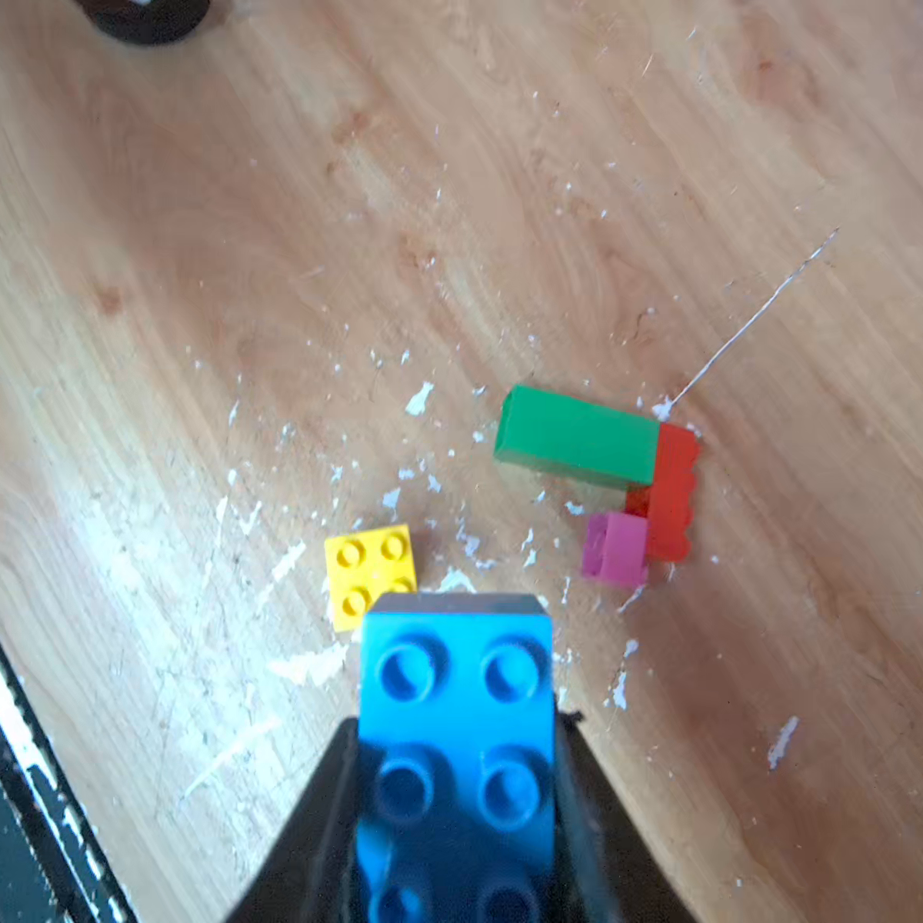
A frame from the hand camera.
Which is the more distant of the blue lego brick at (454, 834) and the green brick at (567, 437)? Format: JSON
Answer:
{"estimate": "green brick"}
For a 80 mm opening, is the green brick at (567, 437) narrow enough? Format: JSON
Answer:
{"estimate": true}
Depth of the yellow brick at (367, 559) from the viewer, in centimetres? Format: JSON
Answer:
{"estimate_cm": 23.6}
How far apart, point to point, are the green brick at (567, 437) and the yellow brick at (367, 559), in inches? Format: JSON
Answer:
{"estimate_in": 4.4}
